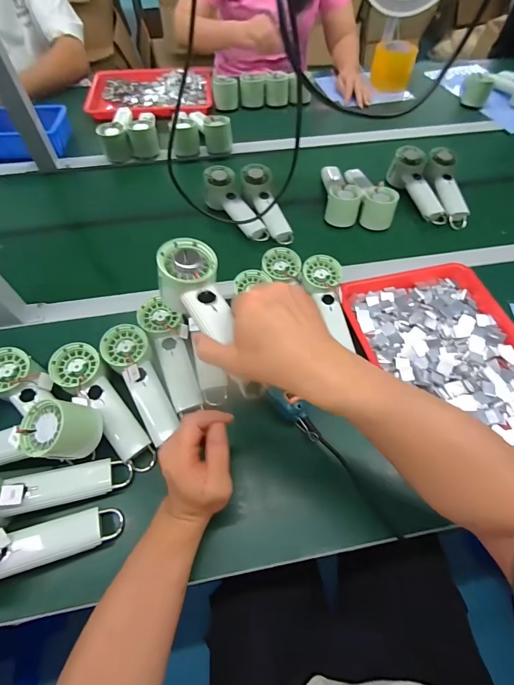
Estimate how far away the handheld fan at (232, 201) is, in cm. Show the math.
Edges: (213, 165), (257, 241)
Actual size ≈ 18.1 cm
Size in the image = √((257 - 213)² + (241 - 165)²) = 88 px
Focal length ≈ 340 px
Distance = focal length · actual size / size in the image = 340 · 18.1 / 88 = 69.9 cm
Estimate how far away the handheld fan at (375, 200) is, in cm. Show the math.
Edges: (362, 172), (362, 227)
Actual size ≈ 11.7 cm
Size in the image = 227 - 172 = 55 px
Distance = focal length · actual size / size in the image = 340 · 11.7 / 55 = 72.3 cm
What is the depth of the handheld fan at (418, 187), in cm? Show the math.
Edges: (408, 145), (436, 225)
Actual size ≈ 18.4 cm
Size in the image = √((436 - 408)² + (225 - 145)²) = 85 px
Distance = focal length · actual size / size in the image = 340 · 18.4 / 85 = 73.6 cm
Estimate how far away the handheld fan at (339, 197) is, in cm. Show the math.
Edges: (336, 166), (340, 228)
Actual size ≈ 13.2 cm
Size in the image = √((340 - 336)² + (228 - 166)²) = 62 px
Distance = focal length · actual size / size in the image = 340 · 13.2 / 62 = 72.4 cm
